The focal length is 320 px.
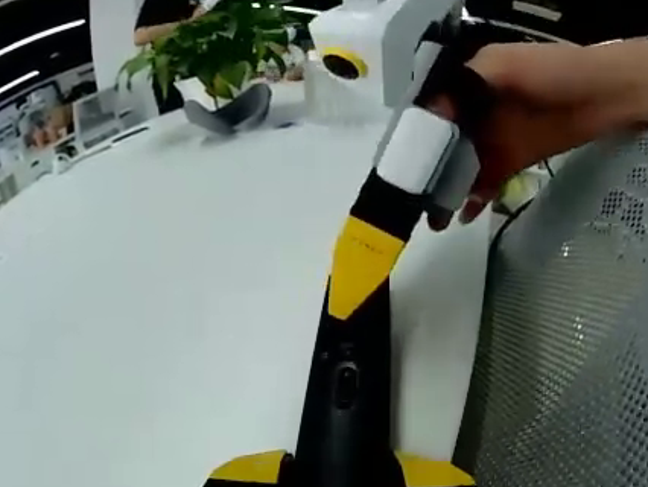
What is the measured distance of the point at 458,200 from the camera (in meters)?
0.134

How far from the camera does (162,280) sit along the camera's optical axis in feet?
0.729

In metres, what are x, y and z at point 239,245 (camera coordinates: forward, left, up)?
(0.252, 0.067, -0.001)

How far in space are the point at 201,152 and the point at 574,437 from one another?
564 millimetres

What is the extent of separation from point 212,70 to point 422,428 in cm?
65.8

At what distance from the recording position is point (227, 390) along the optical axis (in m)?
0.144

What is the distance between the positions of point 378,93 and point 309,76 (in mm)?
412

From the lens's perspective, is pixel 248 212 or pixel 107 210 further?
pixel 107 210

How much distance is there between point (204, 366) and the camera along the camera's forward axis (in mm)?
157

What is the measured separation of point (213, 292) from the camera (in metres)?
0.207

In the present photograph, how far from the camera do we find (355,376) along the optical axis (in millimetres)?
131

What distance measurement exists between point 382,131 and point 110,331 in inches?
19.34

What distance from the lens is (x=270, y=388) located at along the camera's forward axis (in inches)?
5.70

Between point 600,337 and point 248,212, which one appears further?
point 248,212

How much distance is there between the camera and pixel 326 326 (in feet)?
0.504

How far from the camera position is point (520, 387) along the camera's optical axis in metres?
0.123

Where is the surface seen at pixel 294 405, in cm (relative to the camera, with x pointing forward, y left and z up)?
(13.6, 1.5, -7.5)

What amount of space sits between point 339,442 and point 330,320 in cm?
6.1

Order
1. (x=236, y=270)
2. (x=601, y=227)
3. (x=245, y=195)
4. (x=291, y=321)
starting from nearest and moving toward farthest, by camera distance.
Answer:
(x=601, y=227)
(x=291, y=321)
(x=236, y=270)
(x=245, y=195)

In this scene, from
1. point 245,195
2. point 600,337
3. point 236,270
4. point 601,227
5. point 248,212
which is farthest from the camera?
point 245,195

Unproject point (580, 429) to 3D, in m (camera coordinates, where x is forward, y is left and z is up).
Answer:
(0.078, -0.099, -0.068)

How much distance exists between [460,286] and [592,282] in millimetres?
95
